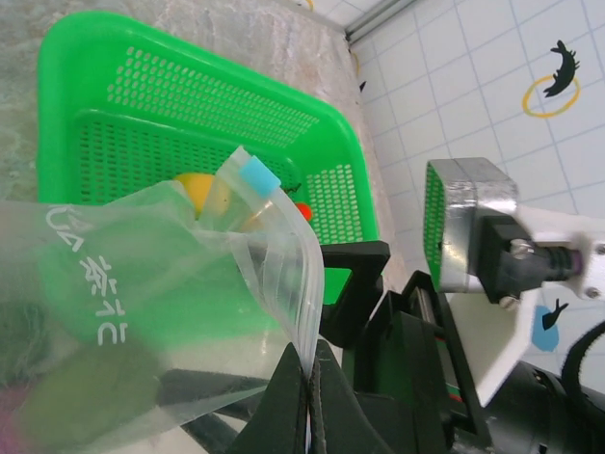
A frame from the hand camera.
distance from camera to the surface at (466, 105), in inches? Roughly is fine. Approximately 28 inches.
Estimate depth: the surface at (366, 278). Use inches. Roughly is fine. Approximately 8 inches.
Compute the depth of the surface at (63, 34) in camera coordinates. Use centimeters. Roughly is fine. Approximately 27 centimeters.
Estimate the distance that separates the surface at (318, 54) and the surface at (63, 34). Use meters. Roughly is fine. Approximately 0.49 meters.
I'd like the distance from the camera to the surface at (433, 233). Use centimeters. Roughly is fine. Approximately 13 centimeters.
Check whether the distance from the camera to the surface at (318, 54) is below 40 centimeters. No.
